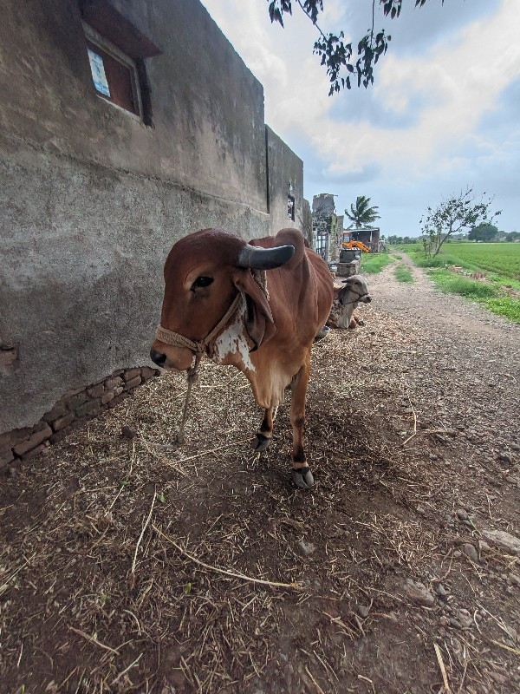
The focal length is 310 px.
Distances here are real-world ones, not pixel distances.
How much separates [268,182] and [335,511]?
6428mm

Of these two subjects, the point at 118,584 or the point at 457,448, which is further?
the point at 457,448

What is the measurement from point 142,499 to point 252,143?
591 centimetres

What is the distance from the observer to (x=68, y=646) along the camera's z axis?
4.36 ft

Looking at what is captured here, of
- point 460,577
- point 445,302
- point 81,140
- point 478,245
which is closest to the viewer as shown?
point 460,577

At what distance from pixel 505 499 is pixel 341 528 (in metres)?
1.15

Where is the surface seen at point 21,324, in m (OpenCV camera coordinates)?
(-1.69, -0.16, 2.21)

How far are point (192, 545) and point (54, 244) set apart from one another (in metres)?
2.30

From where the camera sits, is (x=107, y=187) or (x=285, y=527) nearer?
(x=285, y=527)

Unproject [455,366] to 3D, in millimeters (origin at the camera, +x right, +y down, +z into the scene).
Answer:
(2528, 252, 4023)

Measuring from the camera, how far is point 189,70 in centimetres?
361

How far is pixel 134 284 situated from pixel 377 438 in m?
2.68

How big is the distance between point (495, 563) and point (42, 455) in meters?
3.05

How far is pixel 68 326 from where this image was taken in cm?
253

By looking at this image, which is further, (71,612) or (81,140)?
(81,140)

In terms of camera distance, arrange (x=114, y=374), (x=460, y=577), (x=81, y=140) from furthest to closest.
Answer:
1. (x=114, y=374)
2. (x=81, y=140)
3. (x=460, y=577)

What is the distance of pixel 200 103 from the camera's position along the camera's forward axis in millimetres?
3887

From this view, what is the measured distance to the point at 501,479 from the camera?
2.19m

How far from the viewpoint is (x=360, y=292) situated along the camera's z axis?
3795mm

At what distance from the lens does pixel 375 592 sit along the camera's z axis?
4.91ft

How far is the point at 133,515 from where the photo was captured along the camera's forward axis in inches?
76.8

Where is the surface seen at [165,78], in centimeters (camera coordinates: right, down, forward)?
(-100, -283, 329)

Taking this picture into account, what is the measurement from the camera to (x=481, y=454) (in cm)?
243
